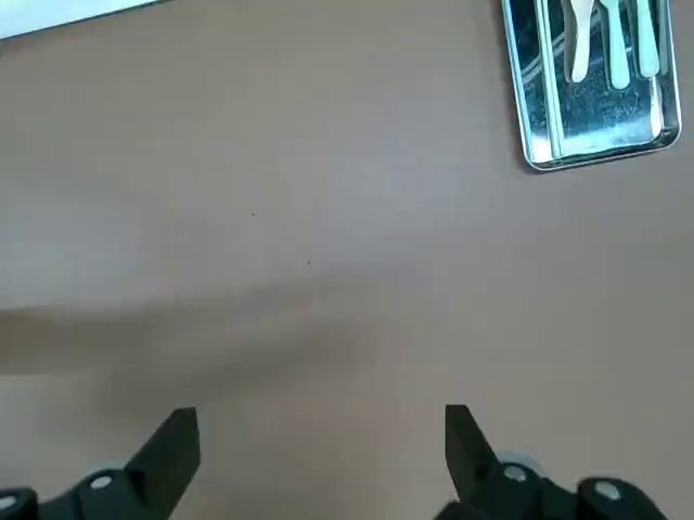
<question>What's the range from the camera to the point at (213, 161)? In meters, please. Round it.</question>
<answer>0.57</answer>
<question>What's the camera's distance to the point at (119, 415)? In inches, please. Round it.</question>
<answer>24</answer>
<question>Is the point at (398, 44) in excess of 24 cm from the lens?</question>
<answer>Yes.</answer>
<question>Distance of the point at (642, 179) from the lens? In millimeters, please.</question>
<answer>558</answer>
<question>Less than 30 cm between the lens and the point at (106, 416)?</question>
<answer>No.</answer>
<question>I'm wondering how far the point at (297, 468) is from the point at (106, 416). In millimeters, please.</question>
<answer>287</answer>
